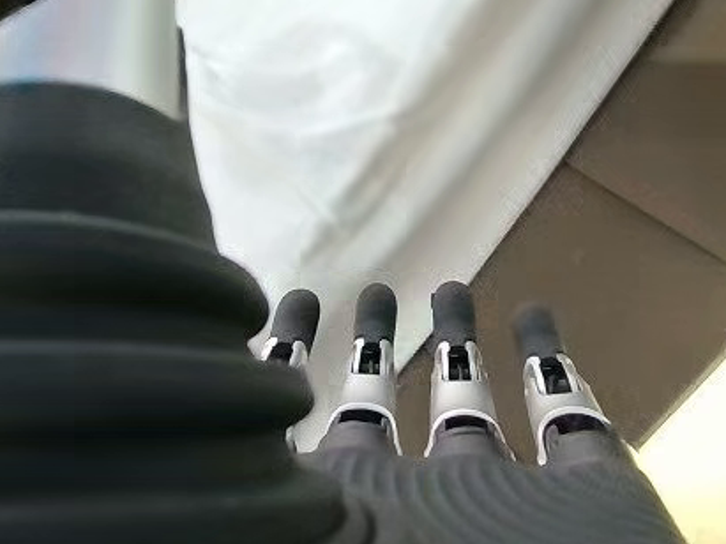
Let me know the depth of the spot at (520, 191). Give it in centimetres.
It's about 42.5cm away.
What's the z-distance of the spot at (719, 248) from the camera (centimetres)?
Its depth is about 36.7cm.
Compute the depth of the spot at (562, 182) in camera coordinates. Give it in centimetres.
I'd estimate 42.4cm.
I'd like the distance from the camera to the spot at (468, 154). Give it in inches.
Somewhere near 15.4in.
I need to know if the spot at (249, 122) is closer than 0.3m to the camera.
nope
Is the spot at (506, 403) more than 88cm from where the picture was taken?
nope
